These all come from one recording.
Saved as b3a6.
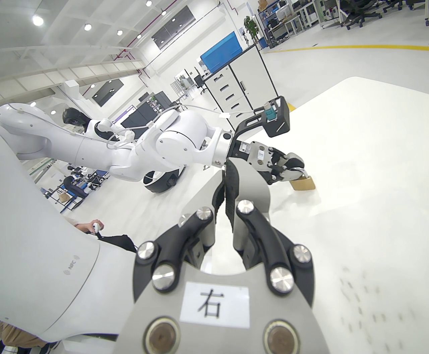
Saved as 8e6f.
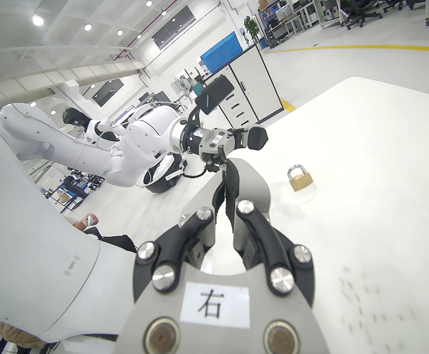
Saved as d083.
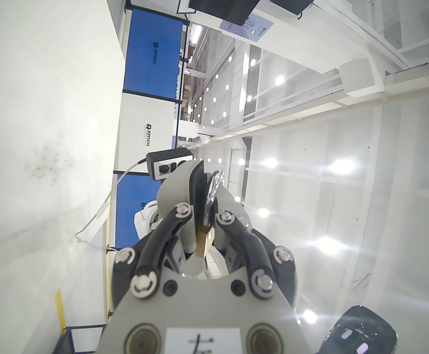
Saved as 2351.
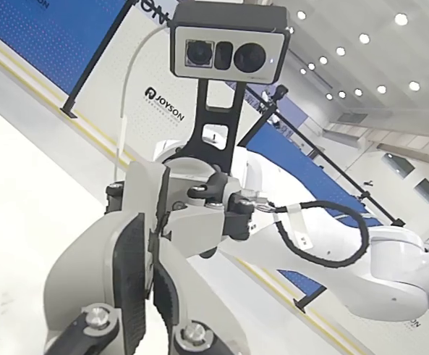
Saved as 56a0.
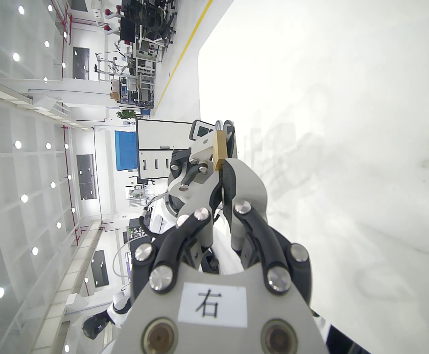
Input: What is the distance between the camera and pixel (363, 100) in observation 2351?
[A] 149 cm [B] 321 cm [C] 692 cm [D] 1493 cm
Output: [C]
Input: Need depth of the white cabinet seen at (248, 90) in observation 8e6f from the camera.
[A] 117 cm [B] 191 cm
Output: [B]
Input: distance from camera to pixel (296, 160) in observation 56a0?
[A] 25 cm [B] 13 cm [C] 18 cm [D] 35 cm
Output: [A]
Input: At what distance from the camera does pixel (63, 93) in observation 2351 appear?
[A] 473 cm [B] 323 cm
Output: [B]
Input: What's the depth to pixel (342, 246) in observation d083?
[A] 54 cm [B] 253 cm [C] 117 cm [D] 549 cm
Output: [D]
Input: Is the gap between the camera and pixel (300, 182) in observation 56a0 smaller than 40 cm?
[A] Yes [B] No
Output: [A]
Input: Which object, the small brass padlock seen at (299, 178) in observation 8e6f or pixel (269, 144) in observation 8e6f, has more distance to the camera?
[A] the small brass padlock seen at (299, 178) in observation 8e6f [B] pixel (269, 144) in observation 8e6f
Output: [B]
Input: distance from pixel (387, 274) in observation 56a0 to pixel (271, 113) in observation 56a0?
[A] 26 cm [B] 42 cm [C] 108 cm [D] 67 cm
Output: [A]
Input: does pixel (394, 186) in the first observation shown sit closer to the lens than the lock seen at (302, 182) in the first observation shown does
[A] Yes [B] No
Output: [A]
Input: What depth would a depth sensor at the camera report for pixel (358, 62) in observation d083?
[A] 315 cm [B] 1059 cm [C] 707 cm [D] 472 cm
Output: [A]
